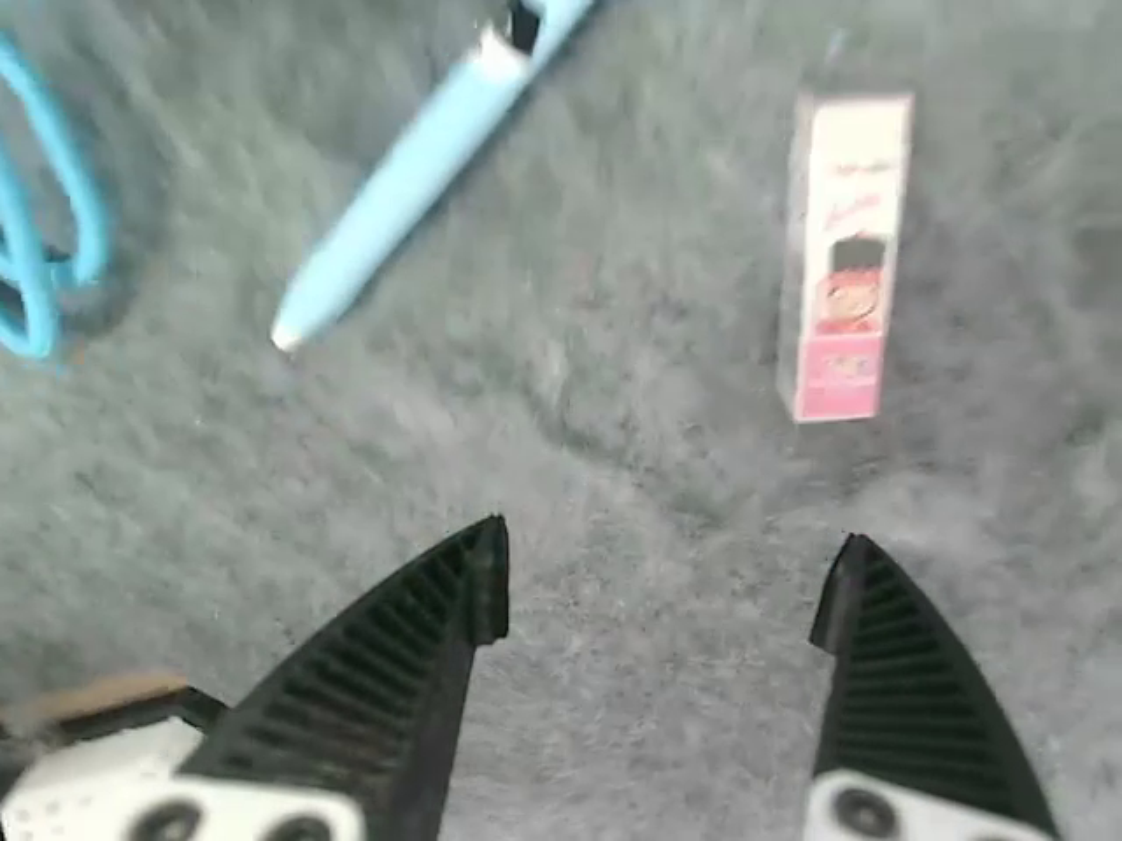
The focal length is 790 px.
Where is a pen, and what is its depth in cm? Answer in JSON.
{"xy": [423, 169], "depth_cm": 14.4}
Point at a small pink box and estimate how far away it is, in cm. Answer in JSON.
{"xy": [847, 254], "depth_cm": 14.2}
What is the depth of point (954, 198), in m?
0.15
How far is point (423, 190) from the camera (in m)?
0.15
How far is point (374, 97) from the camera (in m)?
0.14
